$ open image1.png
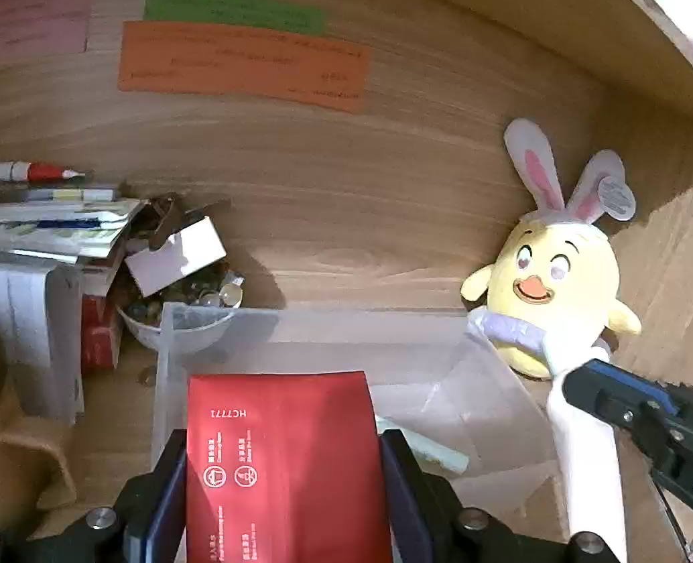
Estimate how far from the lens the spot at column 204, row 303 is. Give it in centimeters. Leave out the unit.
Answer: 28.9
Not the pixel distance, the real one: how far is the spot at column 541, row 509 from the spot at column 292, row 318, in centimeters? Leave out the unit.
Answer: 24.6
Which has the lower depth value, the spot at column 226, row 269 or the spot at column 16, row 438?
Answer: spot at column 16, row 438
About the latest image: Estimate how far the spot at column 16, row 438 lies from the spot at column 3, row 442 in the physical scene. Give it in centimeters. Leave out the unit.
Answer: 0.9
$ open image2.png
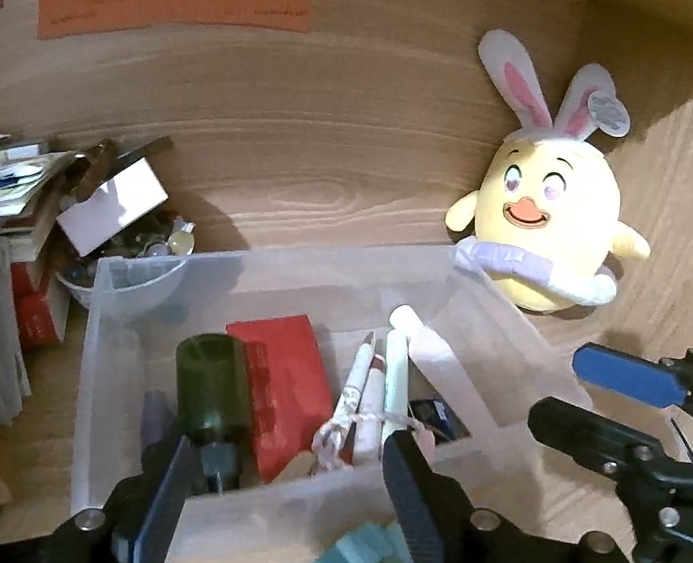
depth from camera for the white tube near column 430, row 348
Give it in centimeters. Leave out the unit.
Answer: 29.1
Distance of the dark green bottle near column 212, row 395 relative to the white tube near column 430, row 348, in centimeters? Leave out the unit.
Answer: 16.3
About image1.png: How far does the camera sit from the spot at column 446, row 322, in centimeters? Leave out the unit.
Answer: 33.0
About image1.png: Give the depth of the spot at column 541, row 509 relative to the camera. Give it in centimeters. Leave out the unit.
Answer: 26.7
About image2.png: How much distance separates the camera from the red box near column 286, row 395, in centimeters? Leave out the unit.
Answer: 22.6
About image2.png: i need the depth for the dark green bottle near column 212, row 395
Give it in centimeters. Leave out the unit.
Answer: 18.8
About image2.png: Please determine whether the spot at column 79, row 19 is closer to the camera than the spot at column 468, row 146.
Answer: Yes.
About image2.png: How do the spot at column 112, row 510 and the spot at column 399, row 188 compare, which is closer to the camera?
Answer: spot at column 112, row 510
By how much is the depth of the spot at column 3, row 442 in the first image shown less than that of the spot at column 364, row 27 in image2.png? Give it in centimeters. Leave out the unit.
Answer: 16.2
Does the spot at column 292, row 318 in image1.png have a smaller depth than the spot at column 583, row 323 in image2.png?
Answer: Yes.
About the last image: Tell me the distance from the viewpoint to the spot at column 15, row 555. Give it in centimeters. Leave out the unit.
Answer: 5.0
